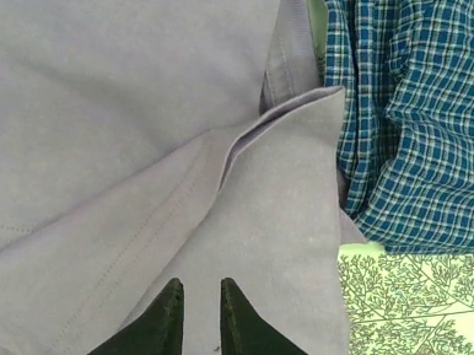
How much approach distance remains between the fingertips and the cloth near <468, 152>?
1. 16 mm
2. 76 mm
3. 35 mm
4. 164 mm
2
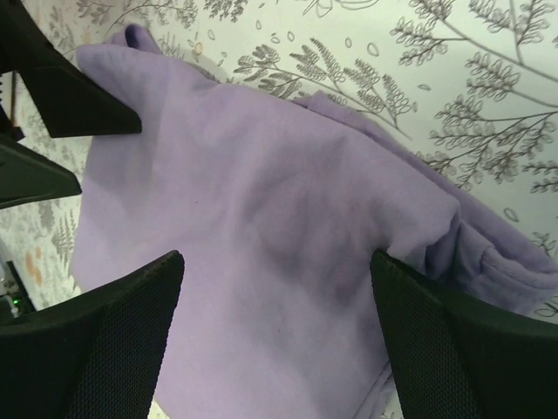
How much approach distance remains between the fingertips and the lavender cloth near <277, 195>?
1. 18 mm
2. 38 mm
2
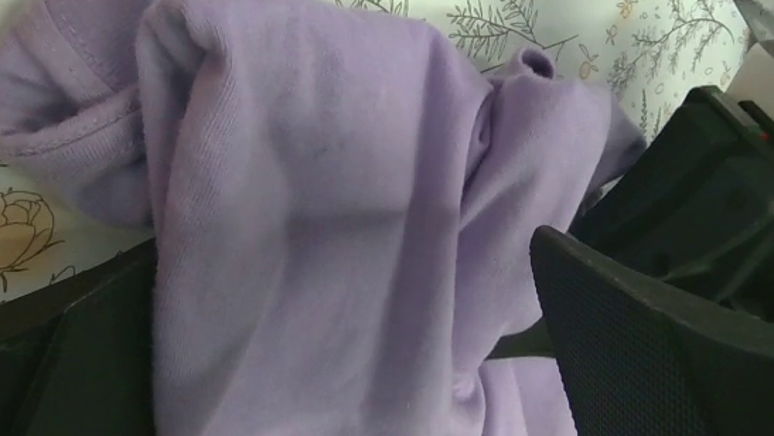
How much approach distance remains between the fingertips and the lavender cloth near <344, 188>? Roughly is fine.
9 mm.
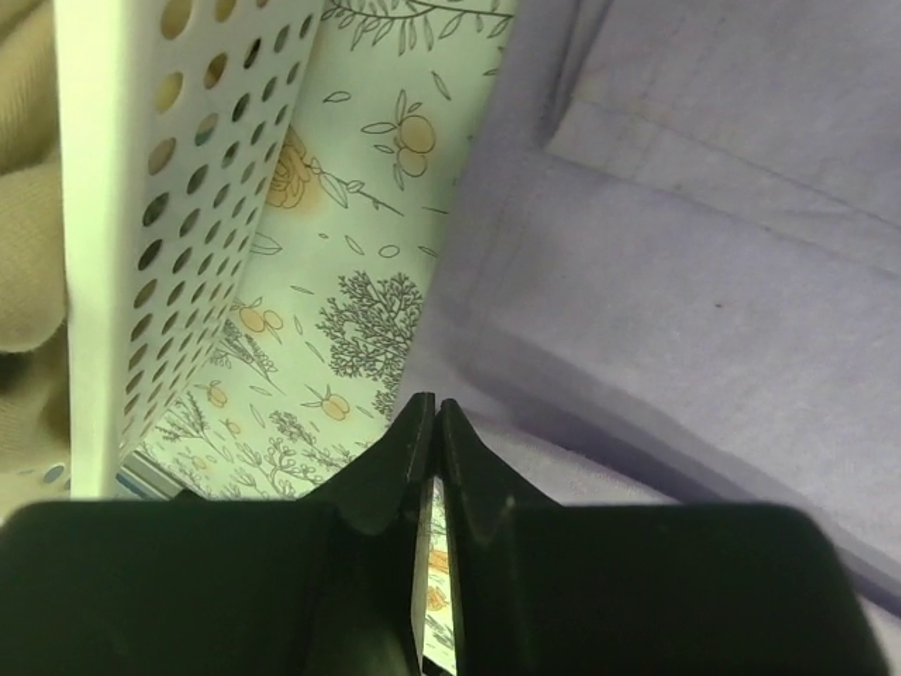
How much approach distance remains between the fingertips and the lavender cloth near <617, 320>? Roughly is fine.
19 mm.
